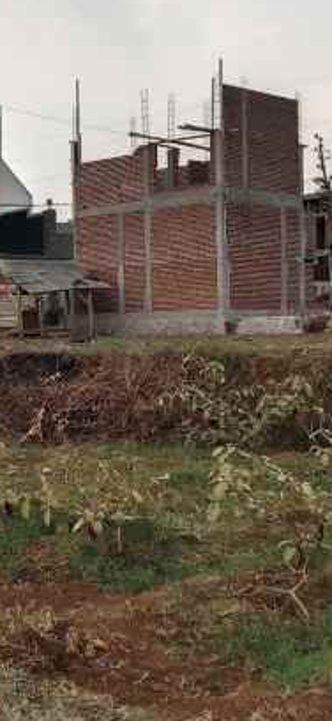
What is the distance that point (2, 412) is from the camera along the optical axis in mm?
12307

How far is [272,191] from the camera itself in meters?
31.2

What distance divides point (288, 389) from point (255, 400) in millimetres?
593

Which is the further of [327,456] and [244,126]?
[244,126]

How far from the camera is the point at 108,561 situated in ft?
19.8

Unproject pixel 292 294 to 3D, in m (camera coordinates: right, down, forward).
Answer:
(3.88, -2.04, 32.00)

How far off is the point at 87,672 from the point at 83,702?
1.25 ft

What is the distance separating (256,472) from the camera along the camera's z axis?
18.4 ft

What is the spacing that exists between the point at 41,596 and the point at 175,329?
25542 millimetres

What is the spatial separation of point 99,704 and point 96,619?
1.17 m

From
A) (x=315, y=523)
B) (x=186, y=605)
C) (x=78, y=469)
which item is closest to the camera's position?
(x=186, y=605)

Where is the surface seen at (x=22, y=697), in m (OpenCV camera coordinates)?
(-0.54, 1.26, 3.85)

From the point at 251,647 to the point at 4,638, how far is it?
109 cm

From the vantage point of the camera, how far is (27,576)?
583 centimetres

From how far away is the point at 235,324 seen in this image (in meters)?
29.8

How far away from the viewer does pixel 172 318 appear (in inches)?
1224

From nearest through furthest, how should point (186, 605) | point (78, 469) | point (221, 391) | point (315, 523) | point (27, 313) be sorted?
point (186, 605)
point (315, 523)
point (78, 469)
point (221, 391)
point (27, 313)

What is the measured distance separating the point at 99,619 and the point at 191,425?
19.9 feet

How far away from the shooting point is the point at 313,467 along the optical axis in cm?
875

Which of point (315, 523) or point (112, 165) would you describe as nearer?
point (315, 523)

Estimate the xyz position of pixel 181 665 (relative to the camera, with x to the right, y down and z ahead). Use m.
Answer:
(0.06, 1.29, 4.38)

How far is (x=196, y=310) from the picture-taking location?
30.5 m

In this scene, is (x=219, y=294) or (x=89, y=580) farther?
(x=219, y=294)
